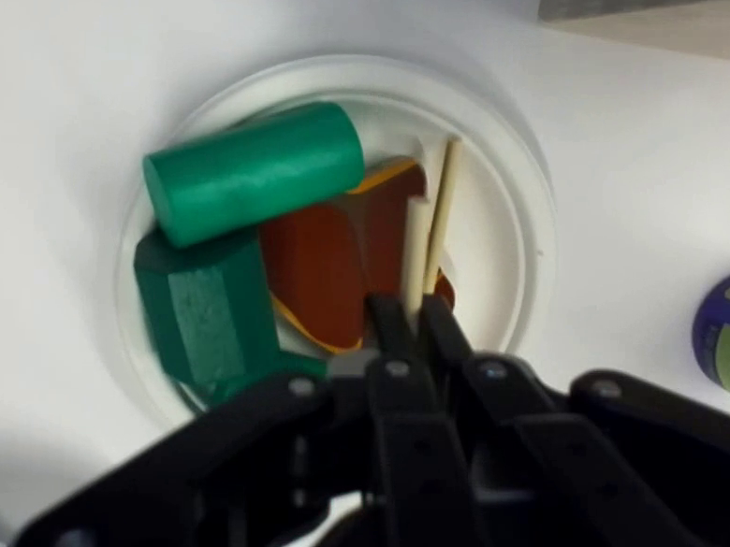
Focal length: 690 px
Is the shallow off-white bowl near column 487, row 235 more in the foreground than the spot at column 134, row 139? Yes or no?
no
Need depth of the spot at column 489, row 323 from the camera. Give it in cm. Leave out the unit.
26.2
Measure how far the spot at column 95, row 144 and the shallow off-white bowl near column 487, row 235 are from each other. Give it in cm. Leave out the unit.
14.1
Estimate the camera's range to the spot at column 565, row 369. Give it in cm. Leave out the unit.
28.6
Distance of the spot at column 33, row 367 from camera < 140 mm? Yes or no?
no
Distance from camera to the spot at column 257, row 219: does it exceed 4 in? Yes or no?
yes
